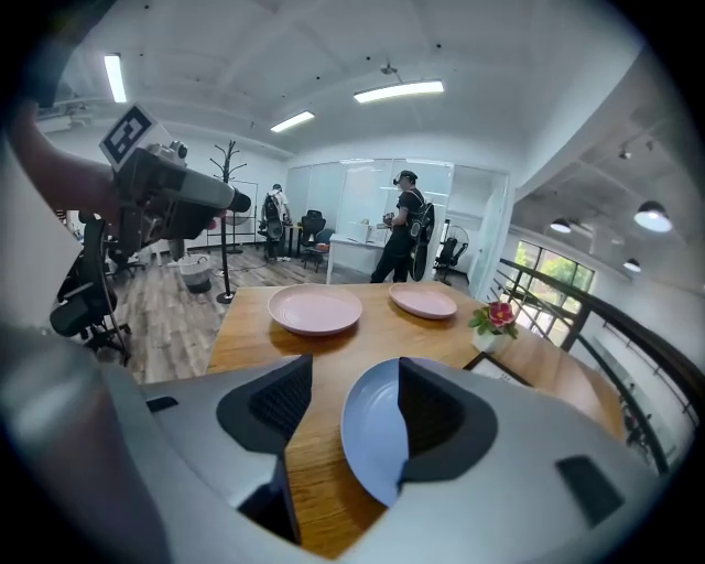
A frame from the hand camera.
Camera distance of the spot at [458, 170]?
Approximately 7.5ft

how far away is the spot at [405, 129] from the camera in this shot
Approximately 7.9ft

please estimate depth for the spot at [205, 248]
Approximately 10.9ft

Compare the depth of the spot at [240, 285] and the spot at [412, 141]. Which is farther?
The spot at [412, 141]

Say the depth of the spot at [322, 210].
Approximately 12.5ft

